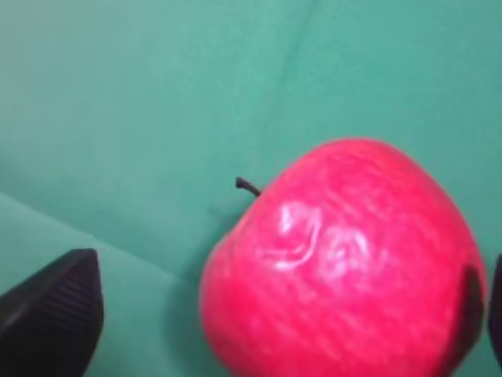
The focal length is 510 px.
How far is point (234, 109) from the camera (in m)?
0.20
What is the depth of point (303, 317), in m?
0.12
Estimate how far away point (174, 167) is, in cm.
19.5
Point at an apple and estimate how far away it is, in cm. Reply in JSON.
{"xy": [341, 266], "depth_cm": 11.8}
